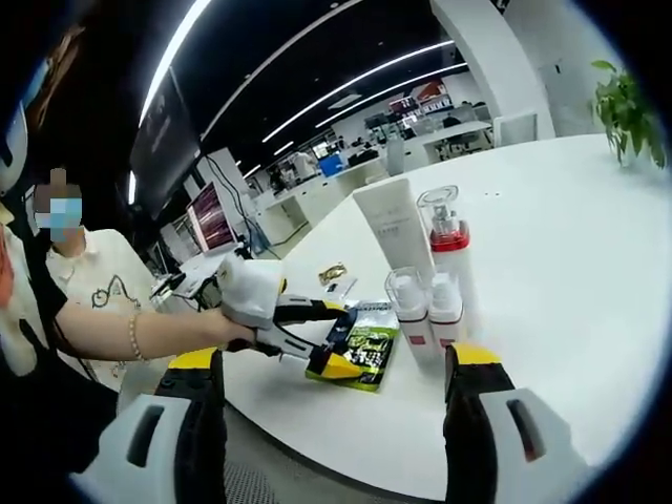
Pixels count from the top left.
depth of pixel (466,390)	0.06 meters
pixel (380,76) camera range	4.45 meters
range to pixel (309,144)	5.46 meters
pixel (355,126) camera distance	5.37 meters
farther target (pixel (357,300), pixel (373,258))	pixel (373,258)
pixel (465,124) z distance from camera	2.34 meters
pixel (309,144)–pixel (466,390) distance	6.20 meters
